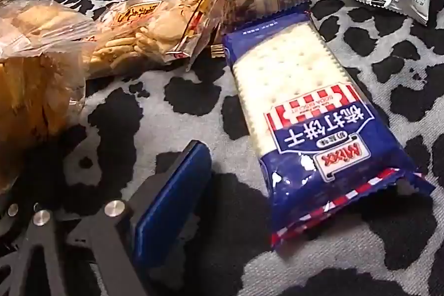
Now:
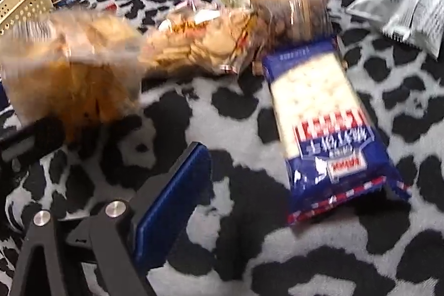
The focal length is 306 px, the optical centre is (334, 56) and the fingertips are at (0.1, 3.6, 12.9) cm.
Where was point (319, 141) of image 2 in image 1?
[301, 128]
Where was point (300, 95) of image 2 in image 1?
[271, 73]
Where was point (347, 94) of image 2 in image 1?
[329, 66]
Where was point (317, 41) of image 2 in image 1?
[286, 12]
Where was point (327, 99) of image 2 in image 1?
[306, 75]
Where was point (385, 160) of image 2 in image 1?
[392, 144]
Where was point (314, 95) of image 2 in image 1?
[289, 71]
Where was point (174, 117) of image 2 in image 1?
[122, 121]
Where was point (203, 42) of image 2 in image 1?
[149, 28]
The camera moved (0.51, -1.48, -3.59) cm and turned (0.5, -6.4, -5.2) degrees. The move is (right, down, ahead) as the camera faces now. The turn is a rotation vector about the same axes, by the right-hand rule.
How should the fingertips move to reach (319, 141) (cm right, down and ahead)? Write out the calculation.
In image 1: (301, 128)
Lens distortion: too large to triangulate
Depth: about 14.3 cm
Right of the camera = (x - centre x) * depth / focal length = (319 - 334) * 14.3 / 306 = -0.7 cm
Down from the camera = (y - centre y) * depth / focal length = (141 - 56) * 14.3 / 306 = 4.0 cm
Offset = (right, down, depth) - fingertips = (-0.7, 4.0, 14.3) - (0.1, 3.6, 12.9) = (-0.8, 0.4, 1.4) cm
If I closed now, would that point be between the fingertips? maybe
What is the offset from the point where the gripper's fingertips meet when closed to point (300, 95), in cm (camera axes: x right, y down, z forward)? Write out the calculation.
In image 1: (271, 73)
Lens distortion: small
Without the rotation = (271, 73) rotated by (-0.5, 6.4, 5.2) degrees = (305, 71)
Parallax in y = 71 - 95 = -24 px
Pixels from centre = 71 - 56 = 15 px
Depth = (focal length * move down - pixels from centre * move ahead) / parallax = (306 * (-1.48) - 15 * (-3.59)) / (-24) = (-452.88 - (-53.85)) / (-24) = -399.03 / (-24) = 16.6 cm
Right of the camera = (x - centre x) * depth / focal length = (300 - 334) * 16.6 / 306 = -1.8 cm
Down from the camera = (y - centre y) * depth / focal length = (95 - 56) * 16.6 / 306 = 2.1 cm
Offset = (right, down, depth) - fingertips = (-1.8, 2.1, 16.6) - (0.1, 3.6, 12.9) = (-1.9, -1.5, 3.7) cm
If I closed now, would that point be between the fingertips? no
